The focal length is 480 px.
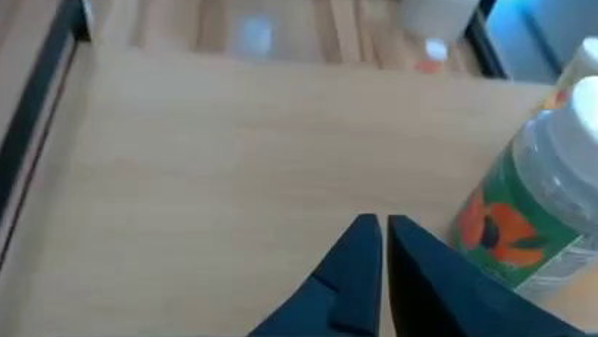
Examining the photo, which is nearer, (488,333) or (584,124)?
(488,333)

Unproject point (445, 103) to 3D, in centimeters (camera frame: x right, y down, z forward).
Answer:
(10.5, -4.6, 33.1)

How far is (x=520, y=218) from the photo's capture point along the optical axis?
7.58 inches

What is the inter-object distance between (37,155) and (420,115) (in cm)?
22.9

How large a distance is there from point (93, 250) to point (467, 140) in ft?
0.762

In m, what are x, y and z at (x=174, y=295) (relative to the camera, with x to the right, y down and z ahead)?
(-0.057, 0.058, 0.226)

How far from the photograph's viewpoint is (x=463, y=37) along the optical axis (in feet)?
2.066

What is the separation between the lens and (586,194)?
0.574 feet

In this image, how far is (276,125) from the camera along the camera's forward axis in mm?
297

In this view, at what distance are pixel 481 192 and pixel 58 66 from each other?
225 mm

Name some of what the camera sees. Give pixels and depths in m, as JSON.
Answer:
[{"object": "jar", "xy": [570, 199], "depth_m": 0.177}]

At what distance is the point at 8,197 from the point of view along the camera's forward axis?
0.209 m

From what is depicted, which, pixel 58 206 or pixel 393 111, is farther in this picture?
pixel 393 111

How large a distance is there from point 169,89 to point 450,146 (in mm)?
183

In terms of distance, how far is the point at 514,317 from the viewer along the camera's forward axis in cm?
6.0

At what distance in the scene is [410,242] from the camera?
0.286ft

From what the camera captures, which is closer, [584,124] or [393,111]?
[584,124]

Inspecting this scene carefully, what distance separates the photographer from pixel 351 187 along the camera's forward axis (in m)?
0.276
